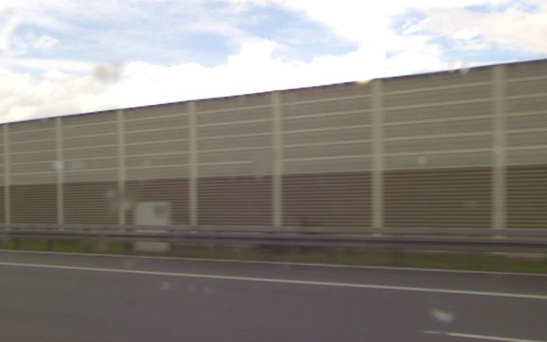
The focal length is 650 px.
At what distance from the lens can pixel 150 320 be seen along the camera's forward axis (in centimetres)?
882

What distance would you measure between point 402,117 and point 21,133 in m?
19.9

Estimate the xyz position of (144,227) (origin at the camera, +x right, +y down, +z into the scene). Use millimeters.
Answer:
(-4375, 1850, 22041)

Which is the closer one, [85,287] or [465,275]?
[85,287]

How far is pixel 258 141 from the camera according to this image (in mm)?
25034

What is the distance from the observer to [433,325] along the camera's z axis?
844 centimetres

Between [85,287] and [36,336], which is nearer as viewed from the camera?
[36,336]

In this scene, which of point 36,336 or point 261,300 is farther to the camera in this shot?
point 261,300

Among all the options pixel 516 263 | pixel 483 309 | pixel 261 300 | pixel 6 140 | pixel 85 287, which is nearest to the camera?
pixel 483 309

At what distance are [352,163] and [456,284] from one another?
10.3 metres

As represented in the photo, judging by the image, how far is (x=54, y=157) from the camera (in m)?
31.2

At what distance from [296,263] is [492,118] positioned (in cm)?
765

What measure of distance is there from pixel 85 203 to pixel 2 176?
6500 millimetres

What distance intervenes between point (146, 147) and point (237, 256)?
30.4 ft

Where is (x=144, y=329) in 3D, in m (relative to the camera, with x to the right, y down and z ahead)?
(-1.65, 1.94, 8.24)

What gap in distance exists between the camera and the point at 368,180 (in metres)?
22.4

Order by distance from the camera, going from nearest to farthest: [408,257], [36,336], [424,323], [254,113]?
[36,336]
[424,323]
[408,257]
[254,113]

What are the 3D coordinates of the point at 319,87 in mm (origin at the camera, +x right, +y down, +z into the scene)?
(1644, -2864, 23488)

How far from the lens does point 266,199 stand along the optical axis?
24541mm

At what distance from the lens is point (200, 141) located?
2648 cm

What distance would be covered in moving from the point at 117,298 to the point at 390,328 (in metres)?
5.03

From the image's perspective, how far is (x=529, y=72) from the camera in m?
19.9

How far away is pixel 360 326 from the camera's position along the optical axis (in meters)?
8.45
